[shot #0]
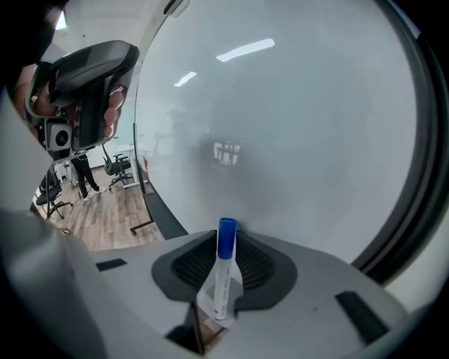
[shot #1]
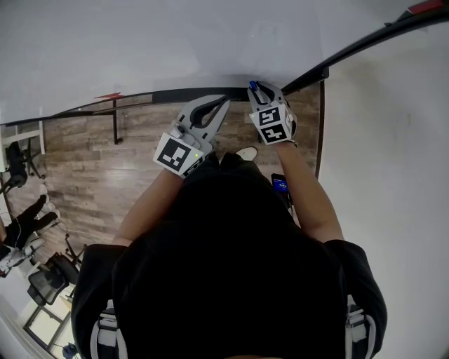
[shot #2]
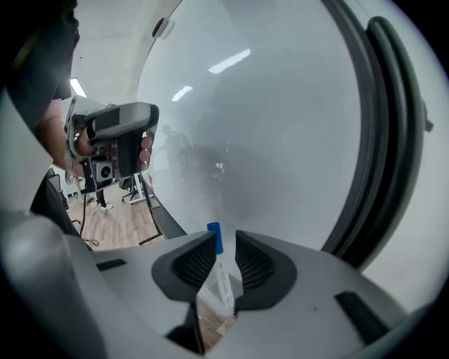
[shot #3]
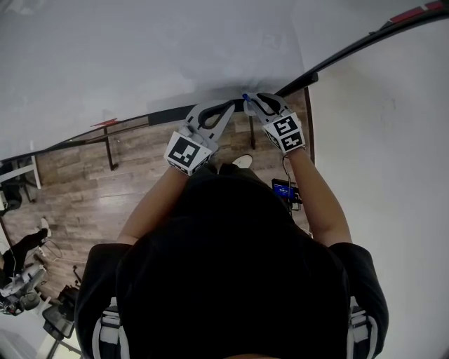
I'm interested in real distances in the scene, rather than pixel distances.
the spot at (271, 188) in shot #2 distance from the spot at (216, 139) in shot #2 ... 9 centimetres
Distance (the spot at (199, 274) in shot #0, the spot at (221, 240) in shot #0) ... 4 centimetres
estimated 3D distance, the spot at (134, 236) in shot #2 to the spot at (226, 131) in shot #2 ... 333 centimetres
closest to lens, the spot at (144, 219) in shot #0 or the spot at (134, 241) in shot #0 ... The spot at (134, 241) in shot #0
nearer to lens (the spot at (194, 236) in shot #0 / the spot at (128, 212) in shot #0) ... The spot at (194, 236) in shot #0
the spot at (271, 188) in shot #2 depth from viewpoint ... 10 centimetres
